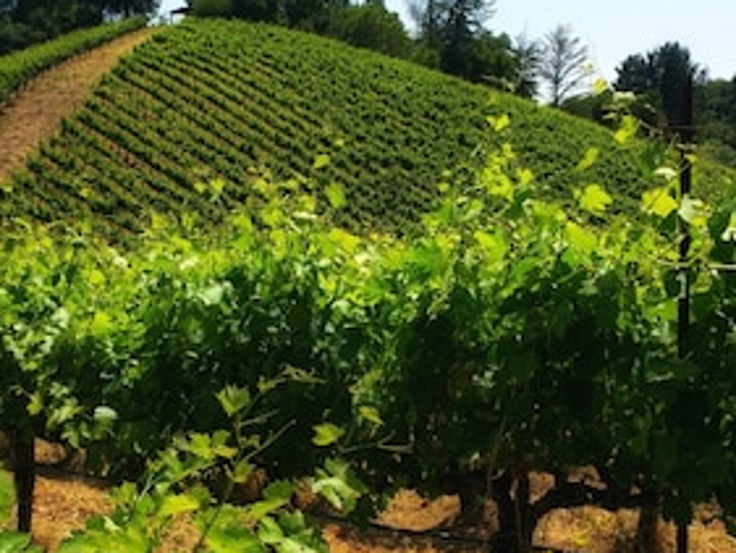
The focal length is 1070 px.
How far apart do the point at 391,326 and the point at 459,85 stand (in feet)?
178

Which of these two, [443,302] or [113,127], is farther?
[113,127]

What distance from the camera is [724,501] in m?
3.66

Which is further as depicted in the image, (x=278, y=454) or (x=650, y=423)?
(x=278, y=454)

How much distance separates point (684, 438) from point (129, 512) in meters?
1.98

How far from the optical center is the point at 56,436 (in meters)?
7.29

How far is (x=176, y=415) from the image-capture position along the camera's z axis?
5.79 m

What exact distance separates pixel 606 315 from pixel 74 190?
3333 cm

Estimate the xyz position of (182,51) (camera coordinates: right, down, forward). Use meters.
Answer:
(-9.08, -10.99, 51.75)

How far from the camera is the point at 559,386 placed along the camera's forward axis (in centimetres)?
408

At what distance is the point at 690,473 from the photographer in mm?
3531

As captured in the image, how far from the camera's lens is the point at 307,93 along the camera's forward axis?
49659 millimetres

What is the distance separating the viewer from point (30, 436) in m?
7.28

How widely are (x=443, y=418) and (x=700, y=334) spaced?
5.05ft

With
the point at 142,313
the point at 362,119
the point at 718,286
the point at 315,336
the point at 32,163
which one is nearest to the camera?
the point at 718,286

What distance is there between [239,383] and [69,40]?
5296 centimetres

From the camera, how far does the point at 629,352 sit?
3.85 metres

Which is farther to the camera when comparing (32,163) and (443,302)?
(32,163)

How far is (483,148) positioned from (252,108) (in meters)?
42.4

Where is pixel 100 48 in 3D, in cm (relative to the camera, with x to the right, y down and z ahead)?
(-1340, -1143, 5310)

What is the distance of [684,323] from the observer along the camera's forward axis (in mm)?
3256

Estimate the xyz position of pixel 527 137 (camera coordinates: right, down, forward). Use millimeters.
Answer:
(7240, -6318, 48688)

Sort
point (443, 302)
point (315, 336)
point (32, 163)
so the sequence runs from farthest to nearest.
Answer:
point (32, 163) > point (315, 336) > point (443, 302)
